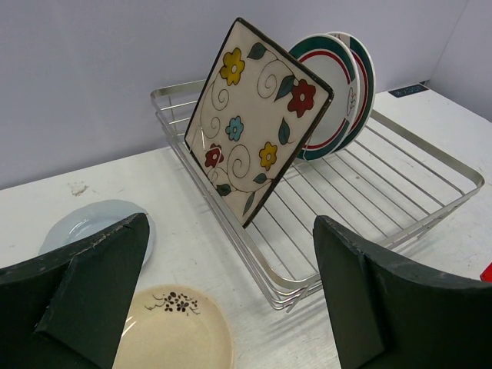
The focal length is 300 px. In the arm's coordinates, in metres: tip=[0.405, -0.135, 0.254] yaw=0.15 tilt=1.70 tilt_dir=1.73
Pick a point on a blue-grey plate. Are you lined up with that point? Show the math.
Blue-grey plate: pixel (89, 219)
Spot straight below the gripper: below the picture
Error right in the picture ~ -0.212 m
Error up in the picture ~ 0.185 m
Picture right, in the arm's axes = (cos(yaw), sin(yaw)) = (cos(0.15), sin(0.15)) = (0.989, 0.149)
Picture up, in the arm's axes = (-sin(yaw), cos(yaw)) = (-0.149, 0.989)
Move = error right * picture right + error up * picture up = -0.212 * (0.989, 0.149) + 0.185 * (-0.149, 0.989) = (-0.237, 0.151) m
Goal = tip + move = (0.405, -0.135) + (-0.237, 0.151) = (0.168, 0.016) m
Distance to move = sqrt((-0.237)**2 + 0.151**2) = 0.281 m
Lined up (within 0.02 m)? 0.281 >= 0.02, so no
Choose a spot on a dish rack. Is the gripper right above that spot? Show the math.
Dish rack: pixel (390, 186)
Spot straight below the gripper: below the picture
Error right in the picture ~ 0.261 m
Error up in the picture ~ 0.278 m
Picture right, in the arm's axes = (cos(yaw), sin(yaw)) = (cos(0.15), sin(0.15)) = (0.989, 0.149)
Picture up, in the arm's axes = (-sin(yaw), cos(yaw)) = (-0.149, 0.989)
Move = error right * picture right + error up * picture up = 0.261 * (0.989, 0.149) + 0.278 * (-0.149, 0.989) = (0.217, 0.314) m
Goal = tip + move = (0.405, -0.135) + (0.217, 0.314) = (0.622, 0.179) m
Distance to move = sqrt(0.217**2 + 0.314**2) = 0.382 m
Lined up (within 0.02 m)? 0.382 >= 0.02, so no
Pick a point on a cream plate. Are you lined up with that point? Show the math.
Cream plate: pixel (177, 328)
Spot straight below the gripper: below the picture
Error right in the picture ~ -0.062 m
Error up in the picture ~ 0.039 m
Picture right, in the arm's axes = (cos(yaw), sin(yaw)) = (cos(0.15), sin(0.15)) = (0.989, 0.149)
Picture up, in the arm's axes = (-sin(yaw), cos(yaw)) = (-0.149, 0.989)
Move = error right * picture right + error up * picture up = -0.062 * (0.989, 0.149) + 0.039 * (-0.149, 0.989) = (-0.067, 0.029) m
Goal = tip + move = (0.405, -0.135) + (-0.067, 0.029) = (0.338, -0.106) m
Distance to move = sqrt((-0.067)**2 + 0.029**2) = 0.073 m
Lined up (within 0.02 m)? 0.073 >= 0.02, so no
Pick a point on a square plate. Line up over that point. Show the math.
Square plate: pixel (262, 104)
Spot straight below the gripper: below the picture
Error right in the picture ~ 0.032 m
Error up in the picture ~ 0.249 m
Picture right, in the arm's axes = (cos(yaw), sin(yaw)) = (cos(0.15), sin(0.15)) = (0.989, 0.149)
Picture up, in the arm's axes = (-sin(yaw), cos(yaw)) = (-0.149, 0.989)
Move = error right * picture right + error up * picture up = 0.032 * (0.989, 0.149) + 0.249 * (-0.149, 0.989) = (-0.005, 0.251) m
Goal = tip + move = (0.405, -0.135) + (-0.005, 0.251) = (0.400, 0.116) m
Distance to move = sqrt((-0.005)**2 + 0.251**2) = 0.251 m
Lined up before moving (within 0.02 m)? 0.251 >= 0.02, so no
